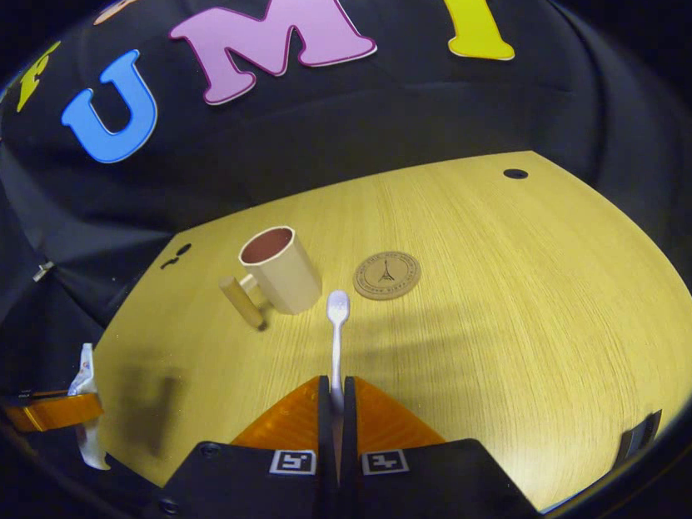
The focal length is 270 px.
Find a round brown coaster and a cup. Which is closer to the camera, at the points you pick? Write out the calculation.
Round brown coaster: pixel (389, 271), depth ≈ 34.1 cm
Cup: pixel (275, 258), depth ≈ 28.1 cm
Depths: 28.1 < 34.1
Closer to the camera: cup
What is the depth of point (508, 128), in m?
0.461
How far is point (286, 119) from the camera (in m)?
0.490
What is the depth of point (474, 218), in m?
0.362
